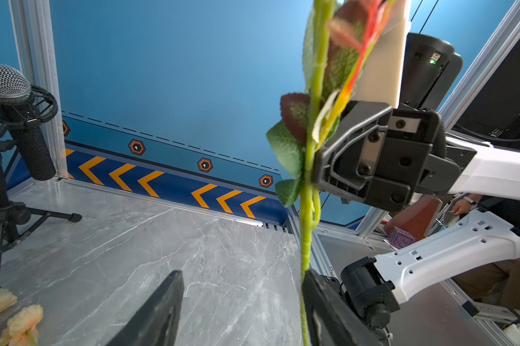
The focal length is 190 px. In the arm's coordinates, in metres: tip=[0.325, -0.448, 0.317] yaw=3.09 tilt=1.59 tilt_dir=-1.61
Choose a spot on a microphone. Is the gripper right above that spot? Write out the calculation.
Microphone: at (14, 104)
Where the gripper would land: below the image
Error right in the image ≈ -0.347 m
Error up in the image ≈ 0.236 m
Image right, in the arm's axes = (cos(yaw), sin(yaw)) = (cos(3.09), sin(3.09)) = (-0.999, 0.052)
Image up, in the arm's axes = (-sin(yaw), cos(yaw)) = (-0.052, -0.999)
Move = error right × image right + error up × image up = -0.347 × (-0.999, 0.052) + 0.236 × (-0.052, -0.999) = (0.334, -0.254) m
Target = tip + move = (0.325, -0.448) + (0.334, -0.254) = (0.659, -0.702) m
Length of the move = √(0.334² + (-0.254)²) = 0.420 m
Lined up (within 0.02 m)? 0.420 ≥ 0.02, so no
